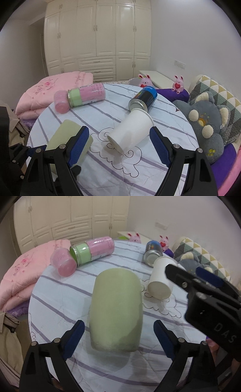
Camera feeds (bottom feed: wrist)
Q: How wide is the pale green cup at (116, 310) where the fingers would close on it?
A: 0.069m
